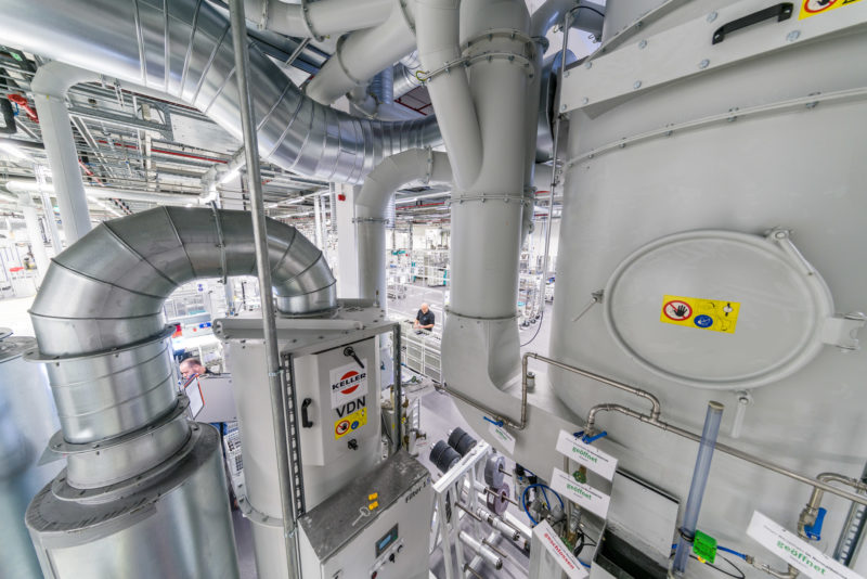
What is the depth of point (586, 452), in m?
1.21
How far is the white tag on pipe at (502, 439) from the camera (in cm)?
161.3
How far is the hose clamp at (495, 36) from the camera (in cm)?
147.3
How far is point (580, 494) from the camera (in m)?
1.26
